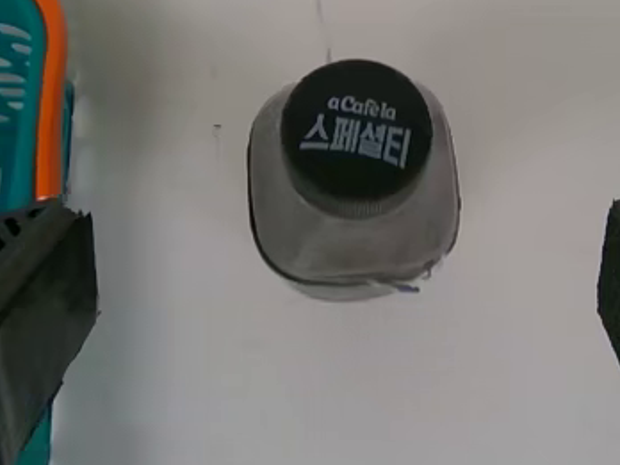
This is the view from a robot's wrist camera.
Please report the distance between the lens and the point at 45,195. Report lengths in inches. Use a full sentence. The point at 45,195 is at a depth of 11.2 in.
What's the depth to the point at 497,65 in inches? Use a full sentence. Relative to the camera, the point at 497,65 sits at a depth of 13.7 in.
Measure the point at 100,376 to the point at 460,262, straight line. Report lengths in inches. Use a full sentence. Between the point at 100,376 and the point at 460,262, the distance is 6.8 in.
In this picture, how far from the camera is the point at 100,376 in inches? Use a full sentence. In camera coordinates, the point at 100,376 has a depth of 13.1 in.
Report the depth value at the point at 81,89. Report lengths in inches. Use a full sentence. The point at 81,89 lies at roughly 14.0 in from the camera.
